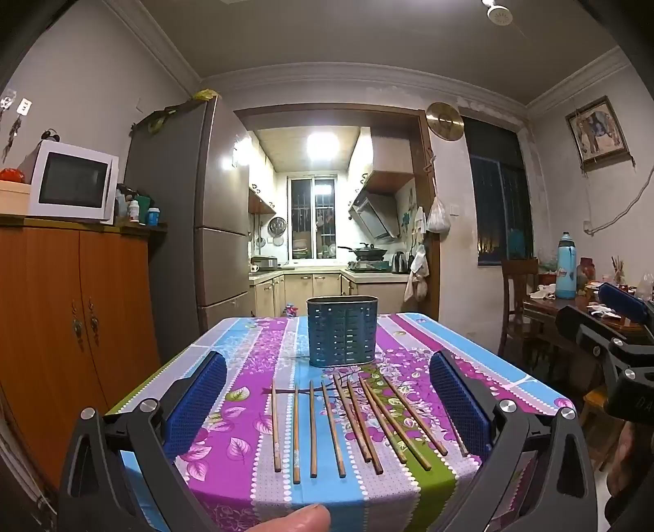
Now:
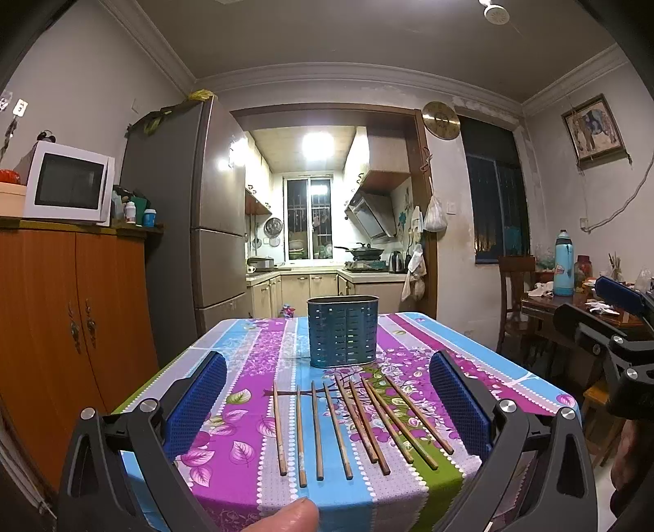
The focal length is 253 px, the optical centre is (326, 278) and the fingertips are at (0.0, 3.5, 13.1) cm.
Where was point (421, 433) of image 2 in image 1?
[416, 434]
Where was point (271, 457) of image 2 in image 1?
[267, 454]
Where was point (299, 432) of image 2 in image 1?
[295, 430]
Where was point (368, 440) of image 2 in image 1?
[362, 440]
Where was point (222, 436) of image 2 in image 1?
[219, 432]
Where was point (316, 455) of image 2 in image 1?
[310, 453]
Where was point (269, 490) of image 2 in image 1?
[264, 486]
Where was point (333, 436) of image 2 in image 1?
[329, 435]
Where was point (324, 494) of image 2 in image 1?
[317, 492]
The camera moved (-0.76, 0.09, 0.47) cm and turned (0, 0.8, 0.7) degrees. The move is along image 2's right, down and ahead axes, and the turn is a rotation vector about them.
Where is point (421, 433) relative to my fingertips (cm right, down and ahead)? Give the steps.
Same point in image 1: (416, 434)
Lens distortion: too large to triangulate
Estimated depth ≈ 27.3 cm
Right of the camera ≈ 12.7 cm
Down from the camera ≈ 20.6 cm
Offset = (right, down, depth) − fingertips = (12.7, 20.6, 27.3) − (0.0, 3.5, 13.1) = (12.7, 17.1, 14.2) cm
Between the fingers? no
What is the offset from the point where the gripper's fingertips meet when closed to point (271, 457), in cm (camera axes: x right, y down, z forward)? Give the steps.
Same point in image 1: (267, 454)
Lens distortion: too large to triangulate
Estimated depth ≈ 24.2 cm
Right of the camera ≈ -6.5 cm
Down from the camera ≈ 21.4 cm
Offset = (right, down, depth) − fingertips = (-6.5, 21.4, 24.2) − (0.0, 3.5, 13.1) = (-6.5, 17.9, 11.1) cm
Between the fingers? no
